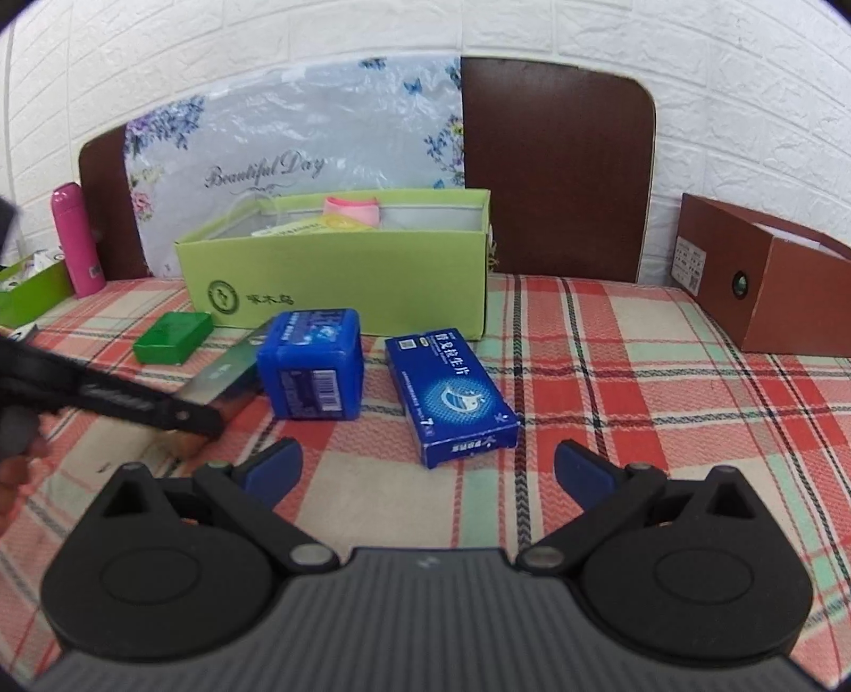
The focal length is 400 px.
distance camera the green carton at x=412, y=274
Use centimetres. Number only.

28.0

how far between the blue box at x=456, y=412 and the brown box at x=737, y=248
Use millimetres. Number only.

295

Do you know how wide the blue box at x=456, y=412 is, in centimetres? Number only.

5.6

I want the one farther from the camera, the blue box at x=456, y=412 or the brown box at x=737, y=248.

brown box

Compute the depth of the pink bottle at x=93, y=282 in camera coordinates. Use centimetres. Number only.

47.5

